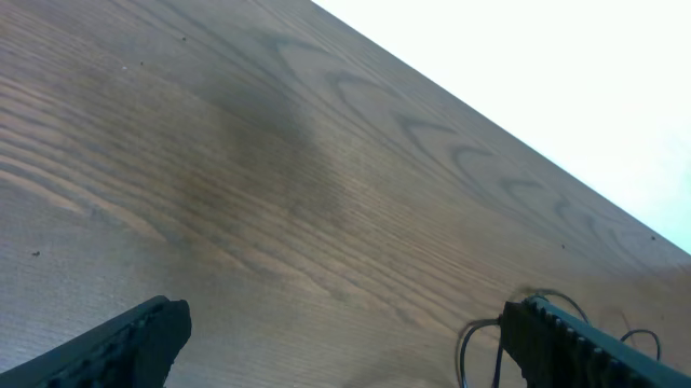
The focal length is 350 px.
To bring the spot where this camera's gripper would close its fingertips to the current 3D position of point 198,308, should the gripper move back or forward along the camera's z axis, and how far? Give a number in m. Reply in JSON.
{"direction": "forward", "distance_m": 0.197}

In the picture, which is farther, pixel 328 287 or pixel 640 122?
pixel 640 122

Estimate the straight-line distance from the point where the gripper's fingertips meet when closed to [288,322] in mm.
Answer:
251

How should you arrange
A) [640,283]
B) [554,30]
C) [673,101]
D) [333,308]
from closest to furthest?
[333,308] → [554,30] → [673,101] → [640,283]

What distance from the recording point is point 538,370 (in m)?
0.086

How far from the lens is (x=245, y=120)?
0.363 m

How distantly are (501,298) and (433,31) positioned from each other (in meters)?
0.364

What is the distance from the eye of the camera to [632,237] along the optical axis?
698 millimetres

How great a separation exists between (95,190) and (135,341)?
25.8 cm

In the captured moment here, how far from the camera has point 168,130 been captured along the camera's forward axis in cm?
32.2

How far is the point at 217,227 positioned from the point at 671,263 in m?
0.929

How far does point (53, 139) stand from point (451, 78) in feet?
1.545

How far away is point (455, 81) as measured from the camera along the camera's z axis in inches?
20.38

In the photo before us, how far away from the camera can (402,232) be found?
0.419 metres

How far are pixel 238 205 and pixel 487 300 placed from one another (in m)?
0.336

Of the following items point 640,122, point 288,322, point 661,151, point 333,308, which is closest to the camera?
point 288,322

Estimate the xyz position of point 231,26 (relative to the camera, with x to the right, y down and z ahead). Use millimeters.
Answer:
(-129, -187, 387)

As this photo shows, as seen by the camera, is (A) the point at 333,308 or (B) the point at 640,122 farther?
(B) the point at 640,122

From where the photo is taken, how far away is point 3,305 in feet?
0.774

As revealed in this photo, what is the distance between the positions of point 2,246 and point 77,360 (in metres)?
0.266

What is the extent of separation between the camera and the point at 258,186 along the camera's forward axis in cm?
34.9

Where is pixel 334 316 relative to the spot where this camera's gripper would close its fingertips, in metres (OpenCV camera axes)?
(-0.013, 0.087, 0.252)

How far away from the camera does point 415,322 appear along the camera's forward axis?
391mm

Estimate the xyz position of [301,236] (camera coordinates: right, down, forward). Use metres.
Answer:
(-0.047, 0.043, 0.356)

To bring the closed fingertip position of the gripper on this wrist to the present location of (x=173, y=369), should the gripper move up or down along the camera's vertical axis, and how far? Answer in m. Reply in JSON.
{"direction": "down", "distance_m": 0.103}

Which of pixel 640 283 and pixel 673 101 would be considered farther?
pixel 640 283

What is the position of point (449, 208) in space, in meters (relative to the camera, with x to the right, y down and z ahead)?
(0.136, 0.019, 0.470)
